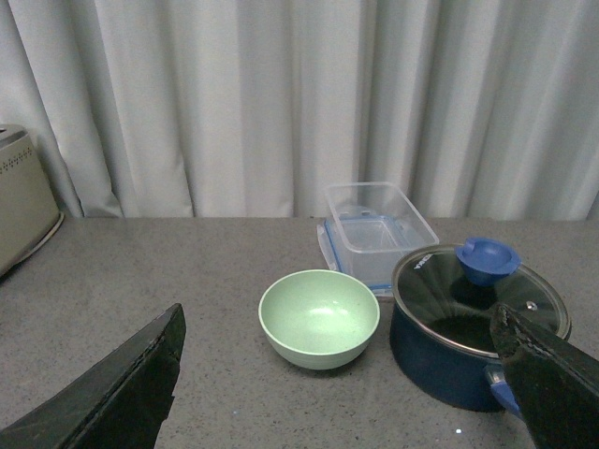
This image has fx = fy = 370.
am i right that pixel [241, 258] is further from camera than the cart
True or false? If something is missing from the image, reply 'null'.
null
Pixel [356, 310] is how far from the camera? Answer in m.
0.454
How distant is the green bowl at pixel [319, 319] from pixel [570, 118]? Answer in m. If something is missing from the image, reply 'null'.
0.559
